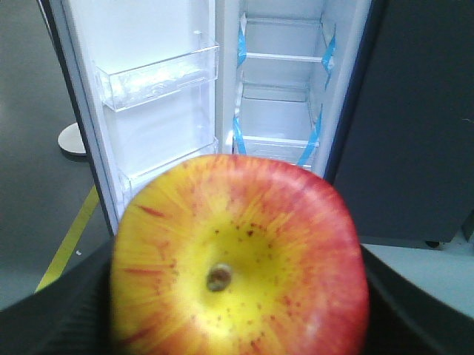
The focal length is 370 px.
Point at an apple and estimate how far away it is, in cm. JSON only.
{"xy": [238, 259], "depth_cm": 9.0}
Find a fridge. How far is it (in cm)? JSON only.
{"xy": [175, 80], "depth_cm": 82.9}
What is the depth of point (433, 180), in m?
1.17
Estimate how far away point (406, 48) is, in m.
0.91
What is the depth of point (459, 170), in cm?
113.1
